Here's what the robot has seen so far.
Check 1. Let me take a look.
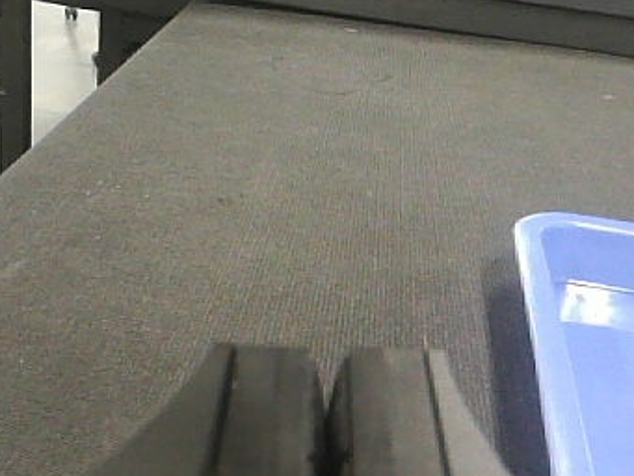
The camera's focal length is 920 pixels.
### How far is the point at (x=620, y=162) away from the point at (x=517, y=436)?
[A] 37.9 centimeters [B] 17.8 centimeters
A

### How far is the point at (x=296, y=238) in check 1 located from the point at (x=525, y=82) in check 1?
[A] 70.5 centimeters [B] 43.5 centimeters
B

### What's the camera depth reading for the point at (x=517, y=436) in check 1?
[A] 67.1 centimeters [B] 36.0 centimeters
B

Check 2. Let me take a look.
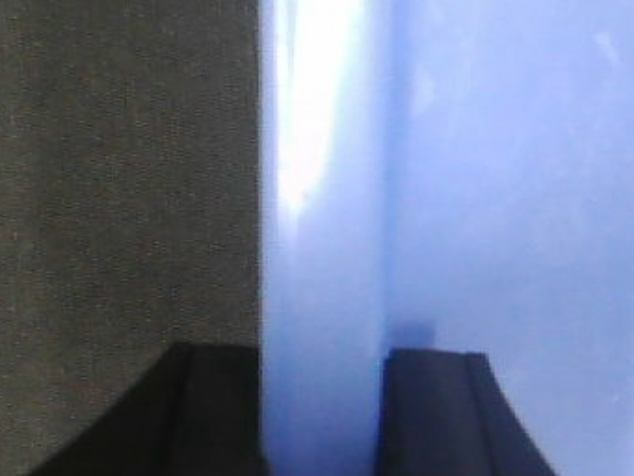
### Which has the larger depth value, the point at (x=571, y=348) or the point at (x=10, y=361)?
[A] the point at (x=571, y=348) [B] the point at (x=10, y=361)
B

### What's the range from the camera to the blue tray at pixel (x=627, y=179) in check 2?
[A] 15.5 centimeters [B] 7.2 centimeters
A

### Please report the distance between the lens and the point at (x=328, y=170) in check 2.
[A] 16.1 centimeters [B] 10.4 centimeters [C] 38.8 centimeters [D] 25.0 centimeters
B

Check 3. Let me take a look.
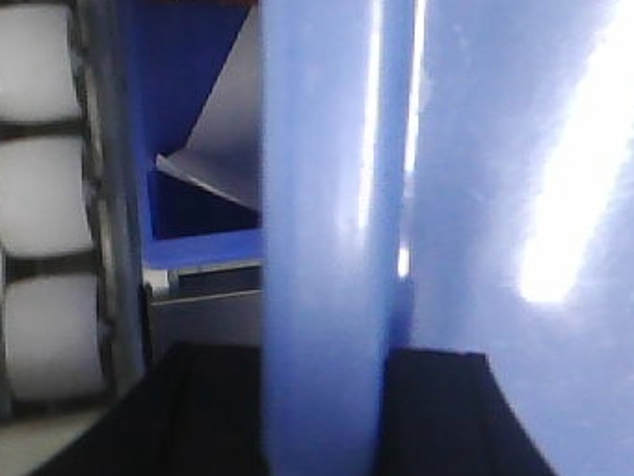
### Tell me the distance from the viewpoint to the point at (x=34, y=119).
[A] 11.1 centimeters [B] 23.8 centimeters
B

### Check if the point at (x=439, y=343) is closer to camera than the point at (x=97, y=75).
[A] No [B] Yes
B

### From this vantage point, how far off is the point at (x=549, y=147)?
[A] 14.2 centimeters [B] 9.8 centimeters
A

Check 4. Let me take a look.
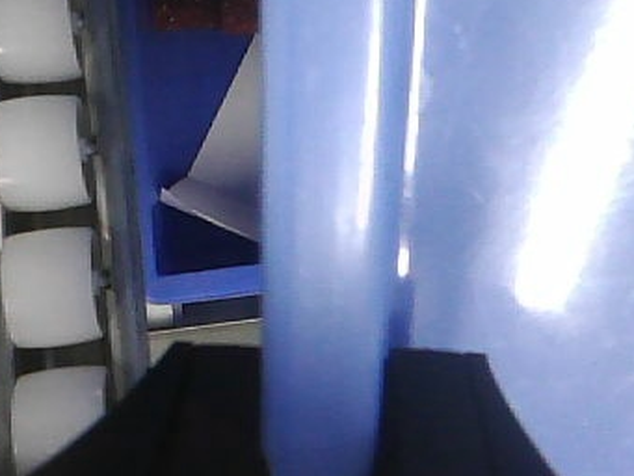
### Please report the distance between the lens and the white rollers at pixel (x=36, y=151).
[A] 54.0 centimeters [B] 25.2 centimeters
B

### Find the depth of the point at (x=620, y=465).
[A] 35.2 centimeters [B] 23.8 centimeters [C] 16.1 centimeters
C

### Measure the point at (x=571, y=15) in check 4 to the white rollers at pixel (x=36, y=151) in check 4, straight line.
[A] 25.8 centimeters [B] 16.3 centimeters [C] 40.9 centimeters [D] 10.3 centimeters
B

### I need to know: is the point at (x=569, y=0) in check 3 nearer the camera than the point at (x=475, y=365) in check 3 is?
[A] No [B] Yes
A

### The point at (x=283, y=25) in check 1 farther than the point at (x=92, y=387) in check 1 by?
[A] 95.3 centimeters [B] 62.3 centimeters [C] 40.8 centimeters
B

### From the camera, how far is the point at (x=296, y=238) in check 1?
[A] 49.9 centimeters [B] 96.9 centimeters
A

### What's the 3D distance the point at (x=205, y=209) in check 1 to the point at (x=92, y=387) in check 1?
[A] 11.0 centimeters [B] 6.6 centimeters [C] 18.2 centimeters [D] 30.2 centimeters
C

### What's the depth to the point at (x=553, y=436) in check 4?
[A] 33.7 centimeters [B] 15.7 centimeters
B

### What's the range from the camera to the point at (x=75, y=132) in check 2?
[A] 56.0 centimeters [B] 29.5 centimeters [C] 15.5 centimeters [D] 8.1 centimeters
B

